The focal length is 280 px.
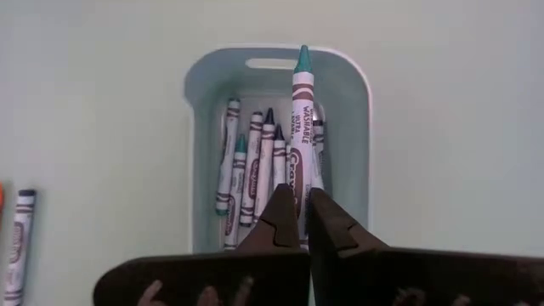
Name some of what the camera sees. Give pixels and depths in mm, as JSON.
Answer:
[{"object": "teal bin", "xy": [205, 102], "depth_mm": 181}, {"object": "teal-tipped crayon", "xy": [302, 102], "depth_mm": 107}]

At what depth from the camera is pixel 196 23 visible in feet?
0.677

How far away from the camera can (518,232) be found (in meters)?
0.217

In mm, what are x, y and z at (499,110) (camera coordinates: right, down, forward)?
(177, -37, 217)

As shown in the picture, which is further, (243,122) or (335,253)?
(243,122)

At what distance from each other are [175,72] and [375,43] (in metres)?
0.154

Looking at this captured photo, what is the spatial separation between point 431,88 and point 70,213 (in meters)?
0.290

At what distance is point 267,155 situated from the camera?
7.39 inches

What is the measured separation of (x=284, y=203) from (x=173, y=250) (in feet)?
0.493

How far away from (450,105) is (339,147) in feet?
0.330

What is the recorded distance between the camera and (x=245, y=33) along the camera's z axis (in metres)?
0.208

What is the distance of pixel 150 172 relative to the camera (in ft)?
0.671

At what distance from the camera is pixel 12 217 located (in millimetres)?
200

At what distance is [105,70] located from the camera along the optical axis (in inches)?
7.99

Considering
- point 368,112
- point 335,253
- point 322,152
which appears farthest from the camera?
point 322,152

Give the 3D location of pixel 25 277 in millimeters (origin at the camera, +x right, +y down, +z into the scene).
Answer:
(-183, 88, 200)

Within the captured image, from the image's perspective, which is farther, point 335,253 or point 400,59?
point 400,59

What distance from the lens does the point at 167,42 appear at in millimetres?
205
